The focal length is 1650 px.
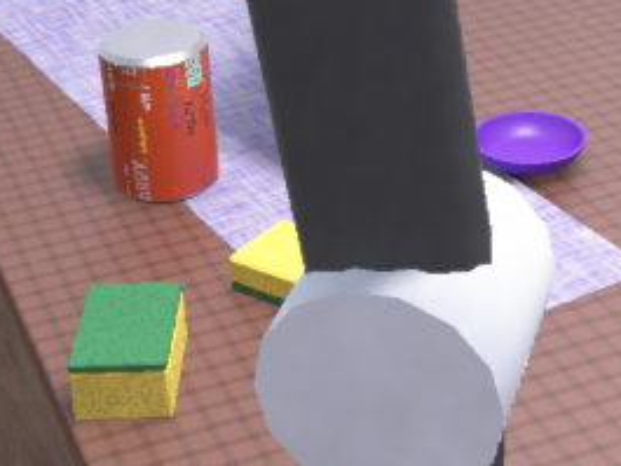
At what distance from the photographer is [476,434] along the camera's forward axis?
622 millimetres

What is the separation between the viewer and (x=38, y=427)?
209.6 centimetres

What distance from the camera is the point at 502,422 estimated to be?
616mm

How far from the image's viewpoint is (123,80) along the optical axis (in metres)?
1.096

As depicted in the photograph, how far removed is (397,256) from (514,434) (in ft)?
1.023

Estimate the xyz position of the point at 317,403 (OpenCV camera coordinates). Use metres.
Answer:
(0.003, 0.066, 0.638)

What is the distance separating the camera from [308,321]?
62.0 cm

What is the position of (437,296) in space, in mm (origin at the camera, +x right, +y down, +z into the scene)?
(47, 23, 610)

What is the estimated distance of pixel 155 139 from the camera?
1112 millimetres

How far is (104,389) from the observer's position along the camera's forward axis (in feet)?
3.018

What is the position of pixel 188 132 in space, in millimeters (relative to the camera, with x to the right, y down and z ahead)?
(-82, -68, 1117)

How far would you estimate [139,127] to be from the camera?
1110 millimetres

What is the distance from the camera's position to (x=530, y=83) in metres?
1.278
